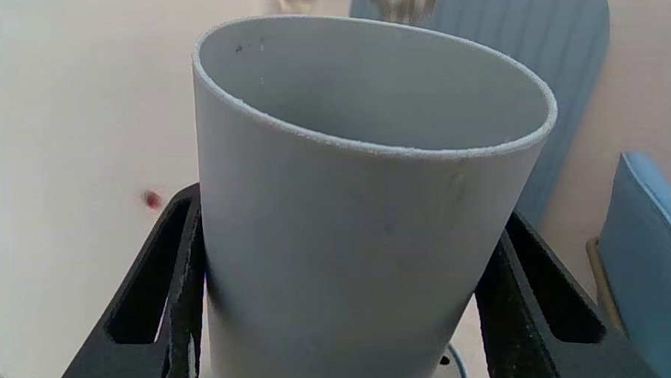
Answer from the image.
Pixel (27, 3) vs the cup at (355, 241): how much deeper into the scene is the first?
8.7 cm.
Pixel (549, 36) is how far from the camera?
104.3 cm.
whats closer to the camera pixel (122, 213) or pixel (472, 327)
Pixel (122, 213).
